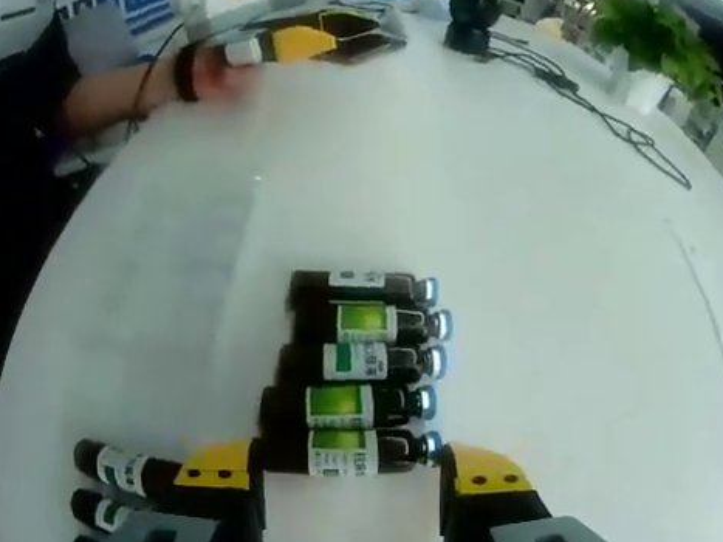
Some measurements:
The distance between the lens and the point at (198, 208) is 20 centimetres.
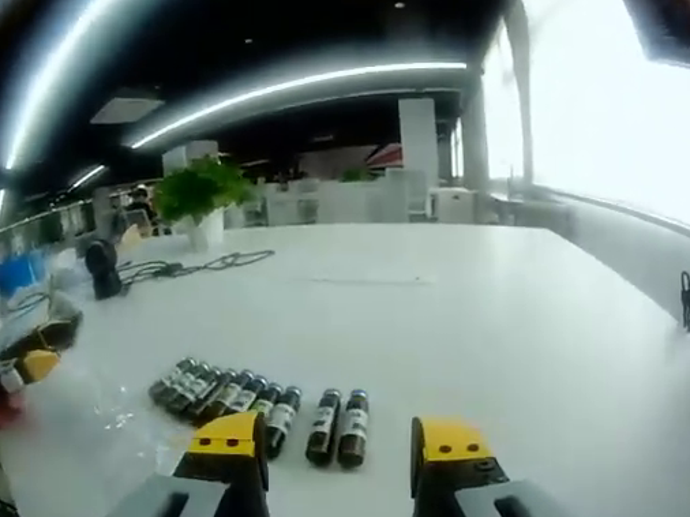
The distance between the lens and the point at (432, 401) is 22 centimetres.
